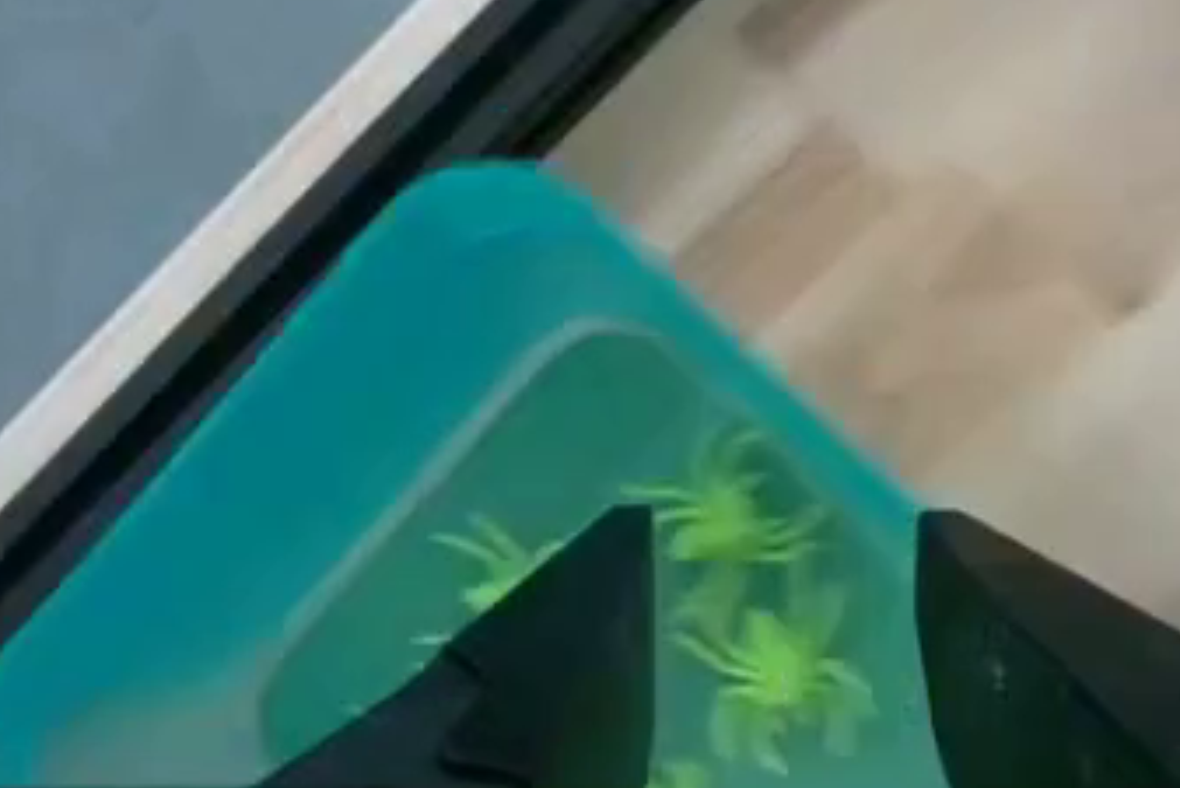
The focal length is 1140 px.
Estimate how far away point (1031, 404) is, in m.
0.19
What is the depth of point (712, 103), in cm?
20.7
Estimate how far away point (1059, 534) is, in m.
0.19
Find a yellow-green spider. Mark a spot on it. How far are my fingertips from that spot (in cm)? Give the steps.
Where the fingertips would meet: pixel (791, 558), depth ≈ 11.0 cm
Yellow-green spider: pixel (789, 688), depth ≈ 19.2 cm
Ahead = object depth − fingertip depth = 19.2 − 11.0 = 8.2 cm
Right of the fingertips ≈ 0.7 cm
Down from the fingertips ≈ 3.6 cm
Straight-line distance = √(ahead² + right² + down²) = √(8.2² + 0.7² + 3.6²) = 9.0 cm
